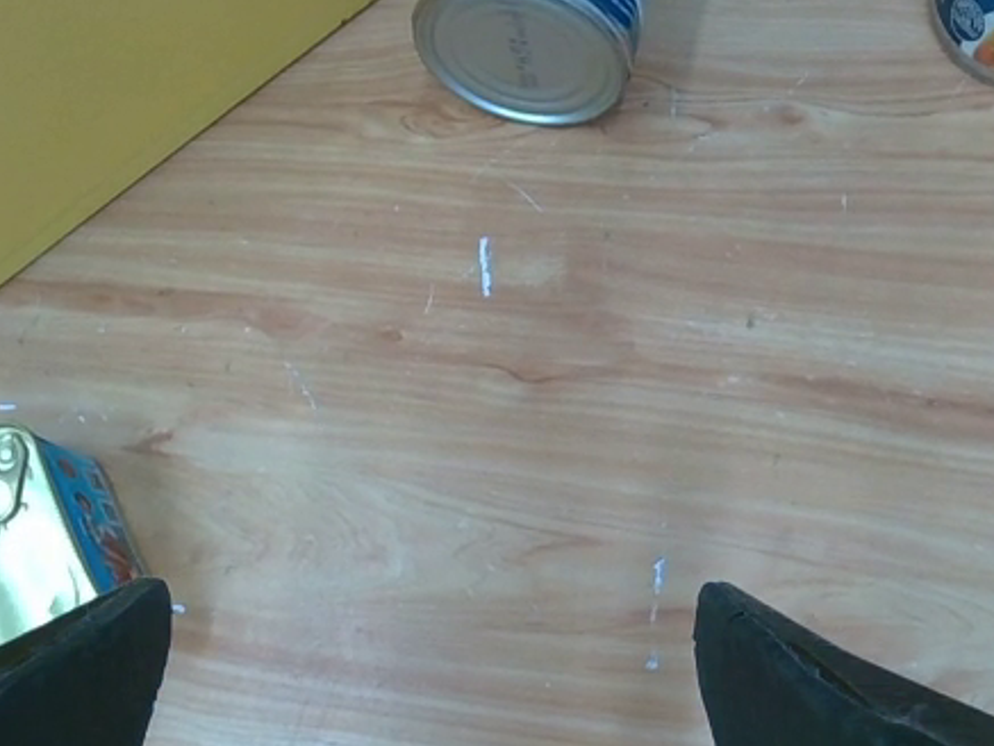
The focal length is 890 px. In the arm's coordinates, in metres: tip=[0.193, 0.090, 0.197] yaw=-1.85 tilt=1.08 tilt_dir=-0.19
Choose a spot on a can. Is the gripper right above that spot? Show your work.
Can: pixel (526, 30)
Where the gripper would land: (533, 644)
Offset right in the image ≈ 0.007 m
Offset up in the image ≈ 0.214 m
Image right, in the arm's axes = (cos(yaw), sin(yaw)) = (cos(-1.85), sin(-1.85)) = (-0.276, -0.961)
Image up, in the arm's axes = (-sin(yaw), cos(yaw)) = (0.961, -0.276)
Move = offset right × image right + offset up × image up = 0.007 × (-0.276, -0.961) + 0.214 × (0.961, -0.276) = (0.204, -0.066) m
New position = tip + move = (0.193, 0.090) + (0.204, -0.066) = (0.397, 0.024) m
Distance to move = √(0.204² + (-0.066)²) = 0.214 m
Lined up (within 0.02 m)? 0.214 ≥ 0.02, so no
